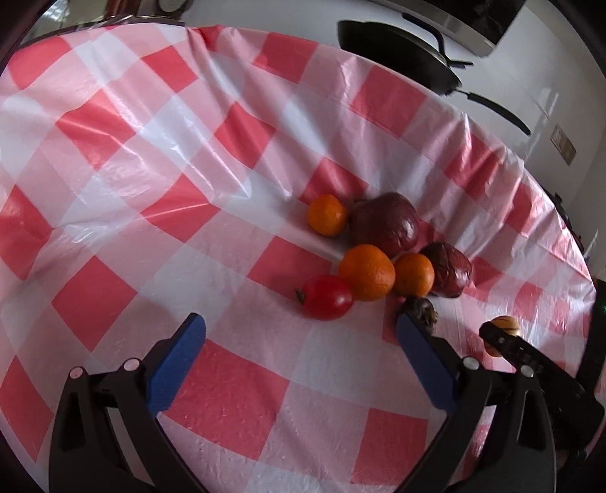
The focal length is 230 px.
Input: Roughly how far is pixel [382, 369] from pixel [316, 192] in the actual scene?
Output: About 17.6 centimeters
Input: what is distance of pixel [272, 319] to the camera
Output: About 14.9 centimeters
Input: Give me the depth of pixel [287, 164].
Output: About 22.6 centimeters
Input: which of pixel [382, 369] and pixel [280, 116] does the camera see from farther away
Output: Pixel [280, 116]
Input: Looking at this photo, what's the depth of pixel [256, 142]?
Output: About 21.3 centimeters
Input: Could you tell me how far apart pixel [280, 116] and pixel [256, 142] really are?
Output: About 3.6 centimeters
